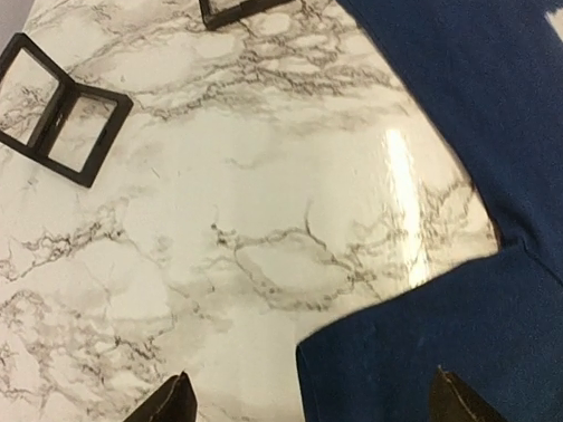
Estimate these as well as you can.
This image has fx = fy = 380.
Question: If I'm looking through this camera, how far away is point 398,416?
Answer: about 15.8 cm

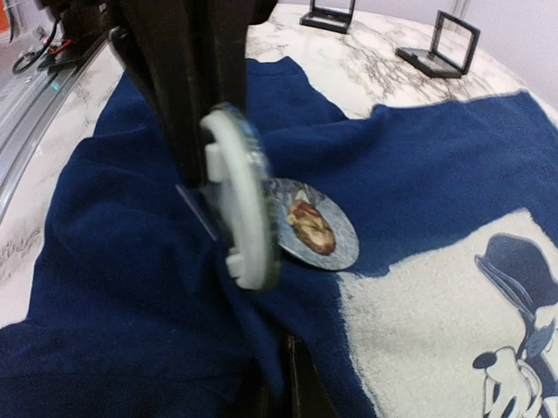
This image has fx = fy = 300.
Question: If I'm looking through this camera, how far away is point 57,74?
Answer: about 25.5 cm

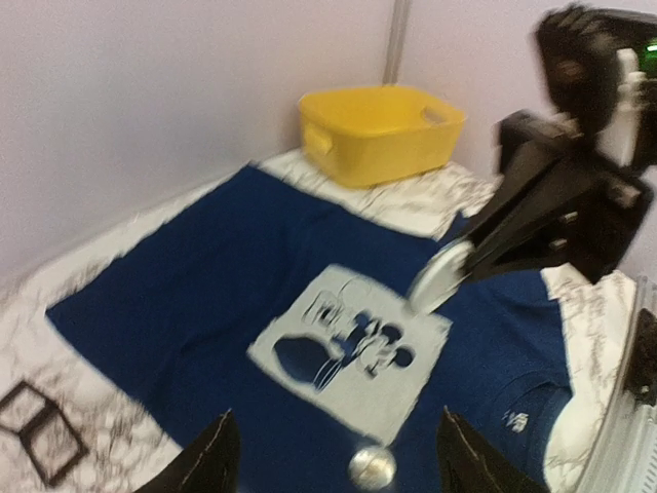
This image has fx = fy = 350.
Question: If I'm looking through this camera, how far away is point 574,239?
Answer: about 16.0 cm

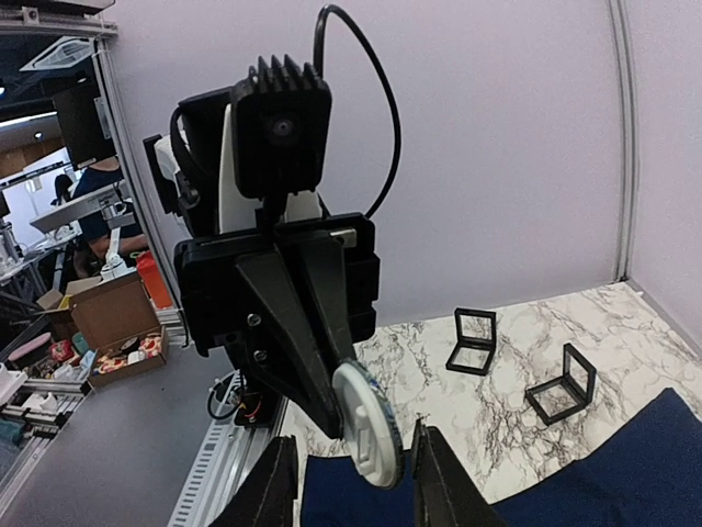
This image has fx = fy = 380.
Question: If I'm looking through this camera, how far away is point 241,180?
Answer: about 14.2 cm

